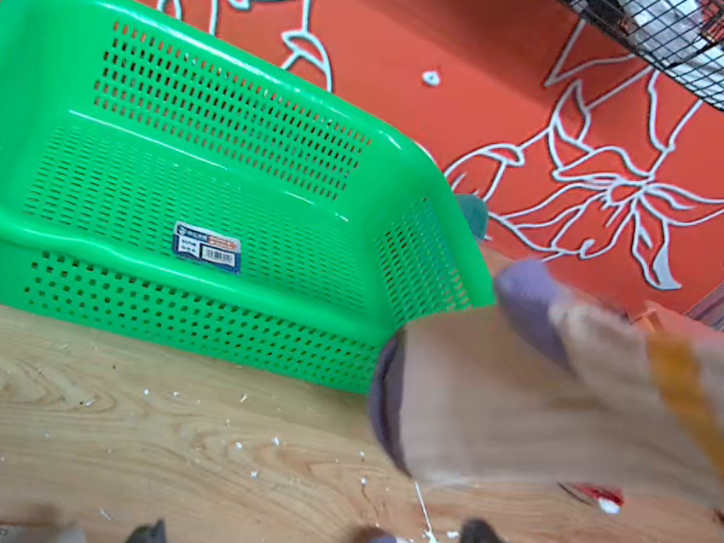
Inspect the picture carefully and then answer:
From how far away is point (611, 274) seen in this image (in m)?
0.828

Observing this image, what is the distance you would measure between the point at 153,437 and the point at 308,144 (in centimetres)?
28.7

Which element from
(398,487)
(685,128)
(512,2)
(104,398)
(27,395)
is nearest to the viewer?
(27,395)

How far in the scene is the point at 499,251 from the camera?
2.535ft

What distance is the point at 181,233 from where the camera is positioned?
418 mm

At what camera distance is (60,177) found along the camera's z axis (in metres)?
0.385

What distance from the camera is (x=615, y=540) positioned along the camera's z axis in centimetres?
48.4

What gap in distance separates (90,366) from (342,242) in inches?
10.54

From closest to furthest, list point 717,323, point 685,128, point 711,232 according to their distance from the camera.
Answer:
point 685,128
point 711,232
point 717,323

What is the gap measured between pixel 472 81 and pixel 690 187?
1.083 ft

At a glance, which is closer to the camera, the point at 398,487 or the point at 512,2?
the point at 398,487

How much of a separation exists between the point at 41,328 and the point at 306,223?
0.255 meters

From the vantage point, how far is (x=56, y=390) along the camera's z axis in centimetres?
29.8

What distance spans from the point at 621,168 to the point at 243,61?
1.588 feet

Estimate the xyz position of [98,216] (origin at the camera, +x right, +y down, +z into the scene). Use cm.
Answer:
(-18.5, -3.7, 38.3)

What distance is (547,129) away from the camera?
667 millimetres

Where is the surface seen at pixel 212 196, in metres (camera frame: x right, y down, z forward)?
(-0.126, -0.060, 0.468)

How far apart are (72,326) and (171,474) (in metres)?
0.100

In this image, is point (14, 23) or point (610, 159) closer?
point (14, 23)

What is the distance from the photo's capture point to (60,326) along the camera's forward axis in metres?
0.322

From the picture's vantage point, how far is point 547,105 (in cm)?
64.7

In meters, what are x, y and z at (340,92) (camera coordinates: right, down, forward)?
(-0.024, -0.179, 0.598)
